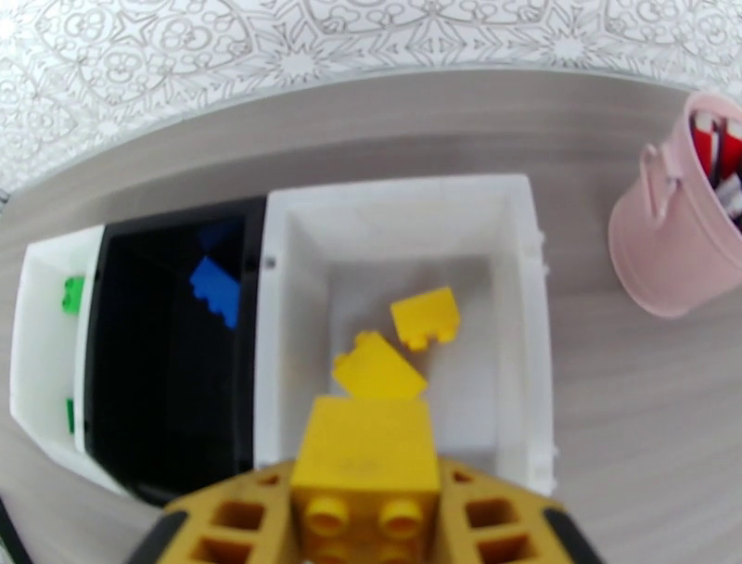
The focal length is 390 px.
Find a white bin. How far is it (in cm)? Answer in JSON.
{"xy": [349, 249], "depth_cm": 21.9}
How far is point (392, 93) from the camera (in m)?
0.275
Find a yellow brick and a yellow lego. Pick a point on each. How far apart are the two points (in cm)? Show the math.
Yellow brick: pixel (364, 479), depth ≈ 7.0 cm
Yellow lego: pixel (426, 315), depth ≈ 19.3 cm
Difference in the image plane ≈ 3.8 cm
Depth difference = 19.3 - 7.0 = 12.3 cm
Total distance = √(difference in the image plane² + depth difference²) = √(3.8² + 12.3²) = 12.9 cm
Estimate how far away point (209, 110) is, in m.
0.329
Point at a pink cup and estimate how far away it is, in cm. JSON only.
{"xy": [673, 239], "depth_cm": 14.0}
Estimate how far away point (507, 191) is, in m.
0.157
